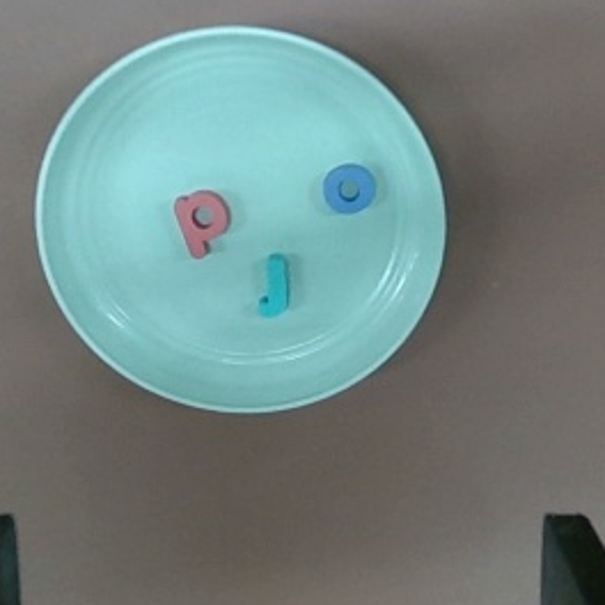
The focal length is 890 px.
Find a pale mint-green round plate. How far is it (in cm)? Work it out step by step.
Location: (237, 113)
Opposite edges: (37, 220), (445, 220)
Size in the image = 445 - 37 = 408 px
Real size ≈ 19.5 cm
Distance from the camera = focal length × real size / size in the image = 890 × 19.5 / 408 = 42.5 cm
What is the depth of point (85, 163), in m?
0.43
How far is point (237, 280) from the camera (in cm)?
45.5
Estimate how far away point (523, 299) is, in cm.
46.9
